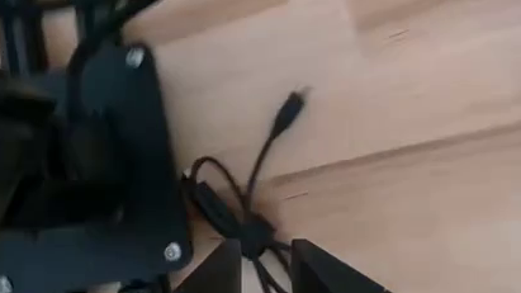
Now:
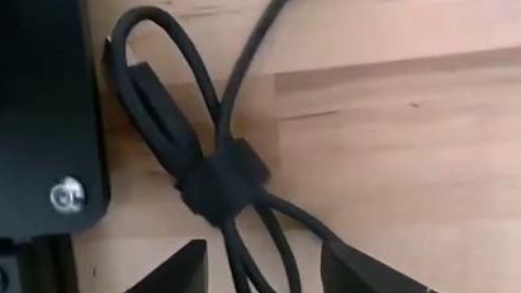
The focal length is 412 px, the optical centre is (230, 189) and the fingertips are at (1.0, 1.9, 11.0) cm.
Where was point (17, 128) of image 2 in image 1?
[146, 218]
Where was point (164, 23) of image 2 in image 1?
[214, 161]
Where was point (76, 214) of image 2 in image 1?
[176, 261]
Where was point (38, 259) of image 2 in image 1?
[154, 287]
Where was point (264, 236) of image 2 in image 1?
[278, 265]
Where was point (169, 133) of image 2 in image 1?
[221, 216]
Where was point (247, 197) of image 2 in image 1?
[263, 242]
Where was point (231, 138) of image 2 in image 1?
[252, 214]
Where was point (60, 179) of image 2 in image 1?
[168, 243]
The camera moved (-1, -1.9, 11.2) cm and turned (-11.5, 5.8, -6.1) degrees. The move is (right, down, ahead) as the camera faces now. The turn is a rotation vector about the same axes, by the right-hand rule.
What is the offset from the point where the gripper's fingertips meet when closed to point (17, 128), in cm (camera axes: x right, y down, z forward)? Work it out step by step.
In image 1: (146, 218)
Lens distortion: small
Corrected for the turn = (146, 218) rotated by (11.5, -5.8, 6.1) degrees = (102, 123)
Disparity in x = 102 - 17 = 85 px
Pixels from centre = 102 - 230 = -128 px
Depth = (focal length * move right - pixels from centre * move ahead) / disparity = (412 * (-1) - (-128) * 11.2) / 85 = (-412 - (-1433.6)) / 85 = 1021.6 / 85 = 12.0 cm
Right of the camera = (x - centre x) * depth / focal length = (17 - 230) * 12.0 / 412 = -6.2 cm
Down from the camera = (y - centre y) * depth / focal length = (128 - 189) * 12.0 / 412 = -1.8 cm
From the fingertips = (right, down, depth) - fingertips = (-6.2, -1.8, 12.0) - (1.0, 1.9, 11.0) = (-7.2, -3.7, 1.0) cm
Between the fingers? no
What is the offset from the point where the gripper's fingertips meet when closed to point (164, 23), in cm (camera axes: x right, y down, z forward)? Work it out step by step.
In image 1: (214, 161)
Lens distortion: small
Corrected for the turn = (214, 161) rotated by (11.5, -5.8, 6.1) degrees = (178, 71)
Disparity in y = 71 - 23 = 48 px
Pixels from centre = 71 - 189 = -118 px
Depth = (focal length * move down - pixels from centre * move ahead) / disparity = (412 * (-1.9) - (-118) * 11.2) / 48 = (-782.8 - (-1321.6)) / 48 = 538.8 / 48 = 11.2 cm
Right of the camera = (x - centre x) * depth / focal length = (164 - 230) * 11.2 / 412 = -1.8 cm
Down from the camera = (y - centre y) * depth / focal length = (23 - 189) * 11.2 / 412 = -4.5 cm
From the fingertips = (right, down, depth) - fingertips = (-1.8, -4.5, 11.2) - (1.0, 1.9, 11.0) = (-2.8, -6.4, 0.2) cm
Between the fingers? no
